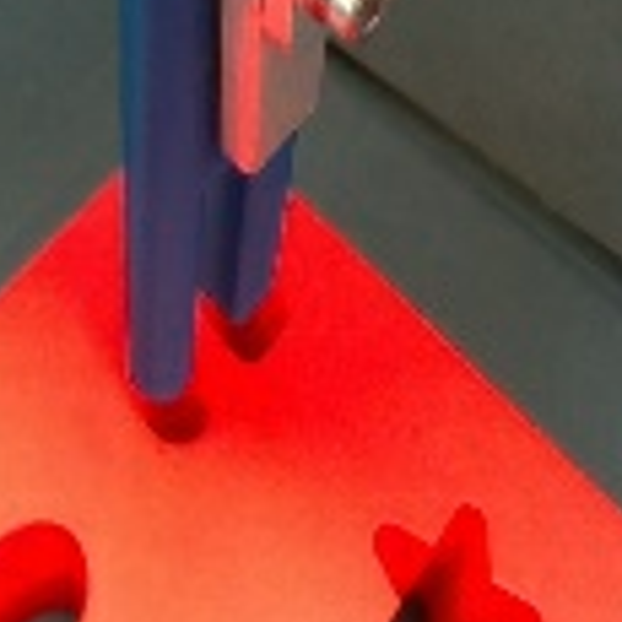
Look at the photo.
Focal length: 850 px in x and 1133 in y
> What distance separates the surface at (462,538) from the camera? Use a full sentence.
The distance between the lens and the surface at (462,538) is 20.7 centimeters.
> Tell me if the surface at (608,208) is nearer to the camera than 40 centimeters. True or false?
true
> Is the surface at (424,13) nearer to the camera than the surface at (143,321), or the other way round? Use a full sentence.
The nearer to the camera, of the surface at (143,321) and the surface at (424,13), is the surface at (143,321).
> What's the camera depth reading for the surface at (154,603)? Use a full sentence.
The camera depth at the surface at (154,603) is 18.0 centimeters.
> is the surface at (338,592) further away than 10 centimeters from cam
True or false?
true
> Camera-to-surface at (294,446) range? Use a full sentence.
The surface at (294,446) is at a depth of 20.0 centimeters.
